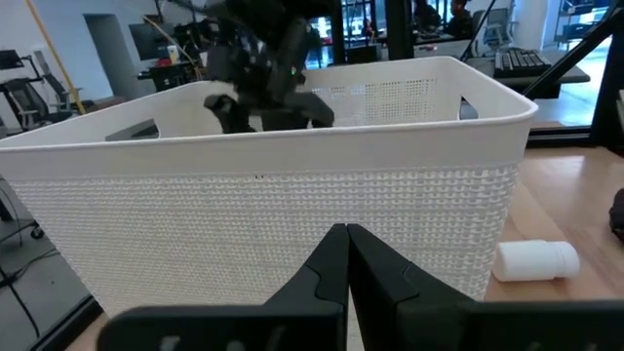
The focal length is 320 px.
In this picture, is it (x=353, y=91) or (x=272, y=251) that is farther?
(x=353, y=91)

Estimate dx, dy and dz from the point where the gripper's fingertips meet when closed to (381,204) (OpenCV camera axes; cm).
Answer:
(2.6, -0.6, 5.9)

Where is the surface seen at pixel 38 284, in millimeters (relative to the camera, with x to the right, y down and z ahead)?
(-1526, 582, 1727)

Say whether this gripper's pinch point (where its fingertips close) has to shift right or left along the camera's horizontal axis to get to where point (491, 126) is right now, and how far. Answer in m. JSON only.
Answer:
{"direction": "right", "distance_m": 0.068}

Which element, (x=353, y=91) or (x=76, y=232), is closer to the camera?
(x=76, y=232)

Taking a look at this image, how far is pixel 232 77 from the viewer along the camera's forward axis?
32.8cm

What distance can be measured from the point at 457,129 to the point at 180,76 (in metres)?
4.04

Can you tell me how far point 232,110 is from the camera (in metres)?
0.38

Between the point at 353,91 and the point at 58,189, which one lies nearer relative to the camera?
the point at 58,189

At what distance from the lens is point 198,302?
0.818 feet

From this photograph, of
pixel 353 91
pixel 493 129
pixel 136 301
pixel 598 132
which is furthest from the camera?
pixel 598 132

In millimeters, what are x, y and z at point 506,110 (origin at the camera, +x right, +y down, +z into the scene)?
(106, -38, 173)

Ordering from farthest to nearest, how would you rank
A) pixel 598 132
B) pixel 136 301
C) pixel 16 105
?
pixel 16 105 > pixel 598 132 > pixel 136 301

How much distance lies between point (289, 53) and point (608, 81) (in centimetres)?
59.2

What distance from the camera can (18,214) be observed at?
96.05 inches

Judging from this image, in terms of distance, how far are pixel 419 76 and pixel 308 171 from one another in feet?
0.94

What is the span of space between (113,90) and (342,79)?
18.771ft

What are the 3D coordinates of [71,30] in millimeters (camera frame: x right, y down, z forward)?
(-3444, -2100, 4425)

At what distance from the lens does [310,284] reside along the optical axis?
6.6 centimetres

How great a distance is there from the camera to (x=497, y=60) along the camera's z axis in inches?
41.71

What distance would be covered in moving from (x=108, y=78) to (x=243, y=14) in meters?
5.72

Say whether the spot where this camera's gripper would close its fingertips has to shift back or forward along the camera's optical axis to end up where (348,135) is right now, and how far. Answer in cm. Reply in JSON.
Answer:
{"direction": "forward", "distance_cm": 4.2}

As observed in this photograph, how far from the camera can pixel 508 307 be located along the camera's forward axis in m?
0.04

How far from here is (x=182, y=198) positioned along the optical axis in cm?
19.4

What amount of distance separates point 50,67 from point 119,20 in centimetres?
113.9

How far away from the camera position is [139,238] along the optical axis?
0.22 metres

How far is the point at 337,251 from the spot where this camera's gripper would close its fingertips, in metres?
0.03
